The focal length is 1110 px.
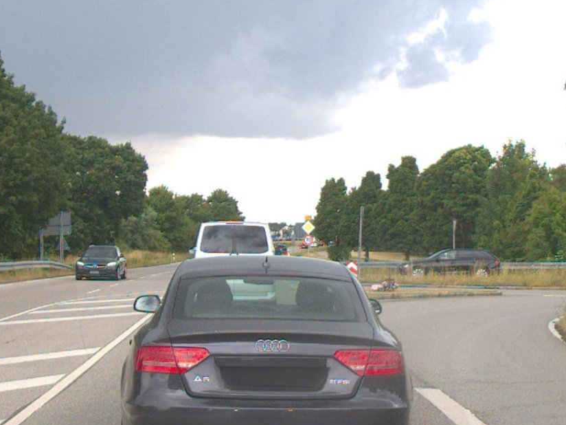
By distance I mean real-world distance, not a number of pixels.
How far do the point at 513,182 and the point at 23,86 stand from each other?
116ft

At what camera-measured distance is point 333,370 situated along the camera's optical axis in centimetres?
605

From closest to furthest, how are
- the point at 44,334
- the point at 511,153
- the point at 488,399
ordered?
1. the point at 488,399
2. the point at 44,334
3. the point at 511,153

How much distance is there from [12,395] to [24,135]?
47545 mm

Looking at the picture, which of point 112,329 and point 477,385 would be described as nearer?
point 477,385

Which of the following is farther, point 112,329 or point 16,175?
point 16,175

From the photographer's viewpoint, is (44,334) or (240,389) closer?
(240,389)

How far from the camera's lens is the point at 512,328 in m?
21.3

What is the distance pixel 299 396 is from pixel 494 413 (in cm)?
454

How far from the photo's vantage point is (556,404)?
1068cm

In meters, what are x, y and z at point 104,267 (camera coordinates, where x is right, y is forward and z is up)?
(-7.68, 47.69, -2.27)

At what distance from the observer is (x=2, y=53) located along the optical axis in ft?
204

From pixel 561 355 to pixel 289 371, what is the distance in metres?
10.6

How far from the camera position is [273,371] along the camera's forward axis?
605 cm

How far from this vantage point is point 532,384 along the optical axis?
12293 millimetres

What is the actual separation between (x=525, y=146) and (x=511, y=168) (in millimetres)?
1919

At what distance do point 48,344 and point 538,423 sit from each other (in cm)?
913

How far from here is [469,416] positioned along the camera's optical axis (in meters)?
9.89

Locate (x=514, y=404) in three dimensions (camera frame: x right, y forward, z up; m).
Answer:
(2.22, 10.64, -1.75)

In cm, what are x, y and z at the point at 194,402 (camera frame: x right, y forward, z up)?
(-49, 605, -99)

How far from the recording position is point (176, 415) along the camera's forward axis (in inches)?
236

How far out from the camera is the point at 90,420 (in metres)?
9.48

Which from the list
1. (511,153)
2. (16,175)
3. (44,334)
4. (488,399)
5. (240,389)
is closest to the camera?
(240,389)
